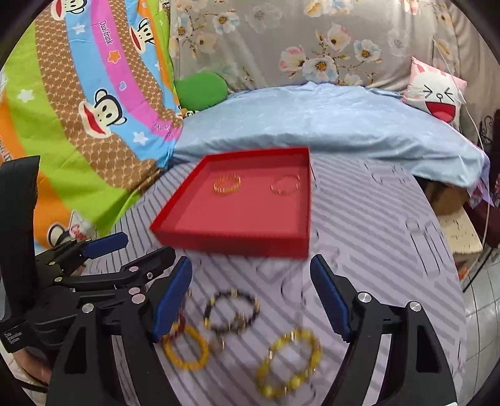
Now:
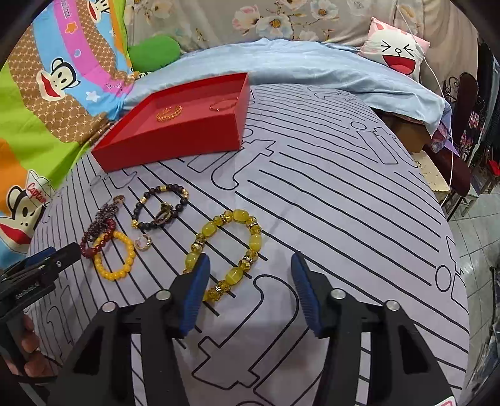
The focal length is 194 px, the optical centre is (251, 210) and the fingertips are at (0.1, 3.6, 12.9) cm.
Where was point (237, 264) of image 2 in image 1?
[299, 373]
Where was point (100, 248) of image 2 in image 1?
[172, 339]
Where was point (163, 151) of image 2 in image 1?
[231, 250]
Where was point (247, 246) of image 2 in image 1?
[309, 360]
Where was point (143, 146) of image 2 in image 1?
[208, 240]
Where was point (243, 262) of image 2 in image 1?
[304, 373]
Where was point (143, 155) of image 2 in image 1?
[207, 245]
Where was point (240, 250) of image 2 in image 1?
[303, 363]
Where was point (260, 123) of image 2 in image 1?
[325, 225]
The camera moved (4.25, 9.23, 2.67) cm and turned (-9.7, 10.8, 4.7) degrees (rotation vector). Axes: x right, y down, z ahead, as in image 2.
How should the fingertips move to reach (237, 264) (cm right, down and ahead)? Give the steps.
In image 1: (299, 373)
Lens distortion: too large to triangulate
Depth ≈ 14.5 cm
Right of the camera = (x - centre x) × depth / focal length = (237 - 251) × 14.5 / 194 = -1.0 cm
Down from the camera = (y - centre y) × depth / focal length = (264 - 210) × 14.5 / 194 = 4.0 cm
Offset = (right, down, depth) - fingertips = (-1.0, 4.0, 14.5) - (0.1, 3.6, 12.9) = (-1.1, 0.4, 1.6) cm
Is that point where the fingertips would close? maybe
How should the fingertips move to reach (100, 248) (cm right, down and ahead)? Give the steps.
In image 1: (172, 339)
Lens distortion: too large to triangulate
Depth ≈ 15.7 cm
Right of the camera ≈ -16.0 cm
Down from the camera ≈ 4.0 cm
Offset = (right, down, depth) - fingertips = (-16.0, 4.0, 15.7) - (0.1, 3.6, 12.9) = (-16.1, 0.4, 2.8) cm
Is that point where the fingertips would close? no
